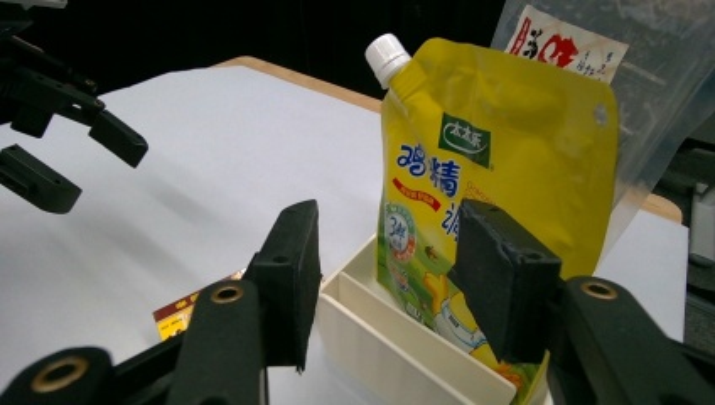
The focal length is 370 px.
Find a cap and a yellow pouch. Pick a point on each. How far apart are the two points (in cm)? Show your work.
Cap: at (385, 54), depth: about 19.6 cm
Yellow pouch: at (499, 124), depth: about 15.6 cm
Difference in the image plane: about 6.5 cm
Depth difference = 19.6 - 15.6 = 4.0 cm
Distance = sqrt(difference in the image plane^2 + depth difference^2) = sqrt(6.5^2 + 4.0^2) = 7.6 cm
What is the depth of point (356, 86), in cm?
178.9
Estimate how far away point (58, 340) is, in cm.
27.3
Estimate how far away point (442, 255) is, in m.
0.213
